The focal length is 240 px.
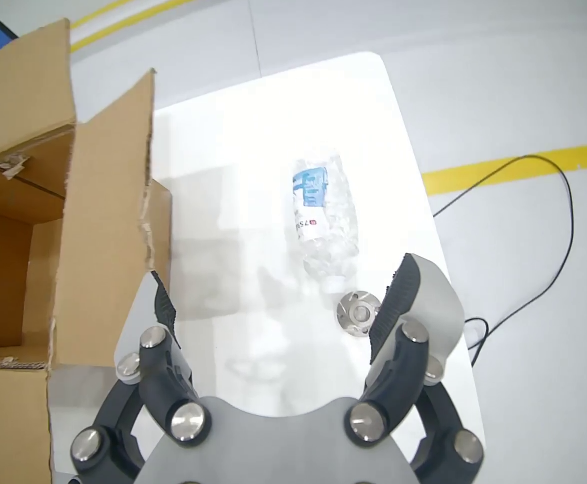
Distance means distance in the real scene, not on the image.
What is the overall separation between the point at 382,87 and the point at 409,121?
0.79 m

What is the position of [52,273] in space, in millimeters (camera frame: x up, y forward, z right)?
(-54, 387, -407)

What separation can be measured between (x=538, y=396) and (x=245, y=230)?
1.04 metres

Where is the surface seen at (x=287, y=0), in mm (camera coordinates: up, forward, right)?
(1386, 1322, -35)

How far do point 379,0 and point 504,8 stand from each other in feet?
2.10

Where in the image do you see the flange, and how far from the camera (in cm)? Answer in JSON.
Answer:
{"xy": [358, 315], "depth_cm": 30.0}

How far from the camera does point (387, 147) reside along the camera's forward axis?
13.66 inches

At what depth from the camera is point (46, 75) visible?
0.762 ft

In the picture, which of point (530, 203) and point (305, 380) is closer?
point (305, 380)

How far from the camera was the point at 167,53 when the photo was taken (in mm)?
1363

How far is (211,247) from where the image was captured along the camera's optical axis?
13.84 inches

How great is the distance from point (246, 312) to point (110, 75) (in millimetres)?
1867

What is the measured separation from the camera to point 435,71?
3.490ft

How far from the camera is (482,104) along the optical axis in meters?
0.99

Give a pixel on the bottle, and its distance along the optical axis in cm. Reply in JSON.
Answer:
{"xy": [323, 217], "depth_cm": 29.1}

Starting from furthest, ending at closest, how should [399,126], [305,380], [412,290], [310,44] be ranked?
[310,44] → [399,126] → [305,380] → [412,290]

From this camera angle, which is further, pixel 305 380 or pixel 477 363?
pixel 477 363

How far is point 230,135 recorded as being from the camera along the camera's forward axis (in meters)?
0.39

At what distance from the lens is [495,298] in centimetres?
78.8
